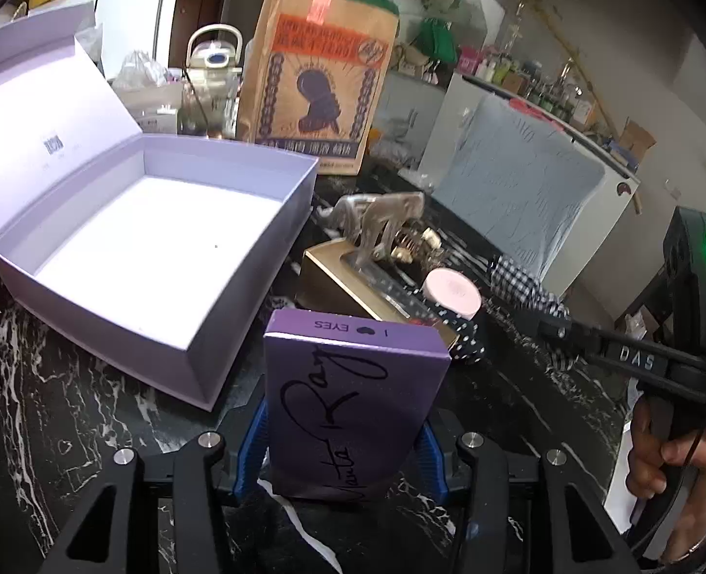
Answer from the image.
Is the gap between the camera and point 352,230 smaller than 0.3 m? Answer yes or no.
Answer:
Yes
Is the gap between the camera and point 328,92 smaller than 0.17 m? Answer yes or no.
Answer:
No
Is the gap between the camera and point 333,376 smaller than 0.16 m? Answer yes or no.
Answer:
Yes
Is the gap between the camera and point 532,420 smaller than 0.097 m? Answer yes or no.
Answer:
No
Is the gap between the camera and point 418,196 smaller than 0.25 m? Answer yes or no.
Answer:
Yes
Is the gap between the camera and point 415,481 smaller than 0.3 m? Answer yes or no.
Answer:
Yes
